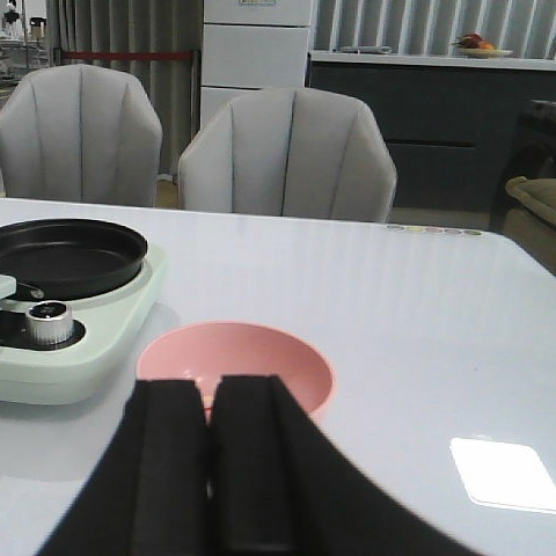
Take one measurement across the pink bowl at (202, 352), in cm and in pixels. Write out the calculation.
Actual size: about 13.2 cm
Opposite edges: (137, 363), (331, 370)
Apparent size = sqrt((331 - 137)^2 + (370 - 363)^2) = 194 px
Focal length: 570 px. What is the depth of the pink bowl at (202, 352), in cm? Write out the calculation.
Distance from the camera = focal length * actual size / apparent size = 570 * 13.2 / 194 = 38.8 cm
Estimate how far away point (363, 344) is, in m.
0.540
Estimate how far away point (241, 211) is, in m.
1.354
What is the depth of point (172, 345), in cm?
41.7
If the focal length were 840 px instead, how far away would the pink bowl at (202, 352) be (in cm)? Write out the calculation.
Distance from the camera = focal length * actual size / apparent size = 840 * 13.2 / 194 = 57.2 cm
